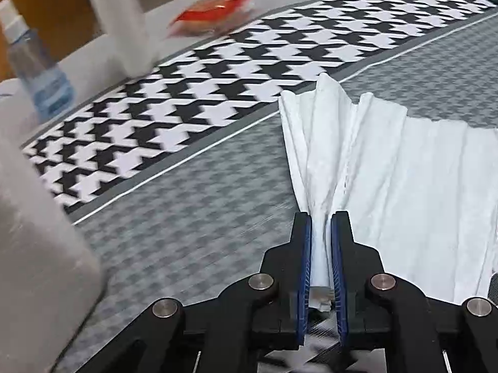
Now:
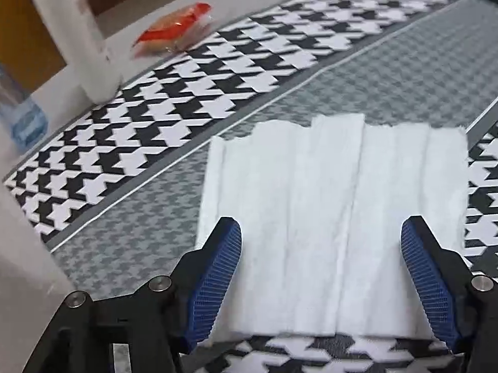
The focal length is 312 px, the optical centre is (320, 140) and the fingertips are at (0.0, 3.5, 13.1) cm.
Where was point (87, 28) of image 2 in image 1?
out of view
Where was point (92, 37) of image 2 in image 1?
[134, 9]
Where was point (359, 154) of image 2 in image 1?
[400, 141]
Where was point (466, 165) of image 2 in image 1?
out of view
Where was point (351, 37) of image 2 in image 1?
[395, 37]
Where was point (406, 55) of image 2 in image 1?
[447, 60]
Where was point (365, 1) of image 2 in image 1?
[406, 4]
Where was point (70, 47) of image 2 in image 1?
[110, 17]
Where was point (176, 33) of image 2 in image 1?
[219, 16]
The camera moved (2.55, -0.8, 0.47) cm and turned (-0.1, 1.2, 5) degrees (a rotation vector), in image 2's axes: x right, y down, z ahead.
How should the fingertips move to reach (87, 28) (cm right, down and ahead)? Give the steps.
Match in image 1: out of view, so can't triangulate
Estimated depth ≈ 19.3 cm
Right of the camera ≈ -19.3 cm
Down from the camera ≈ -9.4 cm
From the fingertips = (right, down, depth) - fingertips = (-19.3, -9.4, 19.3) - (0.0, 3.5, 13.1) = (-19.3, -12.9, 6.2) cm
Between the fingers? no
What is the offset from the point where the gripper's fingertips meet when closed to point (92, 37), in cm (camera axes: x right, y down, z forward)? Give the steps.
Match in image 1: (134, 9)
Lens distortion: too large to triangulate
Estimated depth ≈ 20.1 cm
Right of the camera ≈ -19.2 cm
Down from the camera ≈ -8.8 cm
From the fingertips = (right, down, depth) - fingertips = (-19.2, -8.8, 20.1) - (0.0, 3.5, 13.1) = (-19.2, -12.3, 7.0) cm
Between the fingers? no
